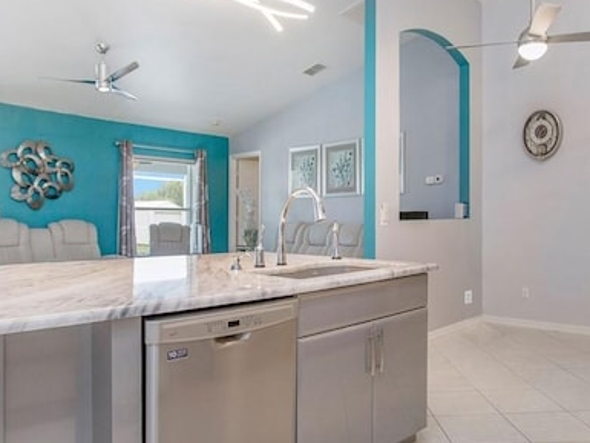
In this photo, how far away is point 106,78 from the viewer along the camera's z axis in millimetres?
4326

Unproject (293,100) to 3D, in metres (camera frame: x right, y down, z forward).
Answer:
(-0.02, -1.90, 7.05)

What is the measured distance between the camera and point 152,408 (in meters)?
1.43

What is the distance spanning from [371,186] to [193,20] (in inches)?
98.4

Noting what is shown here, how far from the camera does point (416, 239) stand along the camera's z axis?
399 centimetres

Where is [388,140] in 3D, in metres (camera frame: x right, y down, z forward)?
(0.74, -0.65, 3.58)

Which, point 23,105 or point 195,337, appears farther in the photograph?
point 23,105

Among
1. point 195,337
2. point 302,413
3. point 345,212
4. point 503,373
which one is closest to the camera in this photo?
point 195,337

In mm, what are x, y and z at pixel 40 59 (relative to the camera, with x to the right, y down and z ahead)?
(-2707, -1740, 4834)

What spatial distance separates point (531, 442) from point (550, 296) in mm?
2577

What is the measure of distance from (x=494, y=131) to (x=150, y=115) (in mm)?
4822

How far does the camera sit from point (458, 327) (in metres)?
4.56

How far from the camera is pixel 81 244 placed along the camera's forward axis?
630 cm

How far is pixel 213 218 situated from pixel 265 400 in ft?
21.9

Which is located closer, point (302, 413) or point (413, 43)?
point (302, 413)

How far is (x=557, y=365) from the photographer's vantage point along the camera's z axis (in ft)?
11.6

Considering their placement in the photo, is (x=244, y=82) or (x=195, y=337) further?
(x=244, y=82)

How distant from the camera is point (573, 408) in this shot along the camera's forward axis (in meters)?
2.77

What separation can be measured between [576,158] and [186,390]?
4.34 m

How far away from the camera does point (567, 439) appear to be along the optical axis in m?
2.41

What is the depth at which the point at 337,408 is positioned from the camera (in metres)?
1.93

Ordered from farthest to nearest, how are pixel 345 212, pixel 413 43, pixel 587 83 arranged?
pixel 345 212 → pixel 413 43 → pixel 587 83

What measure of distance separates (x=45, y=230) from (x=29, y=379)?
514 cm
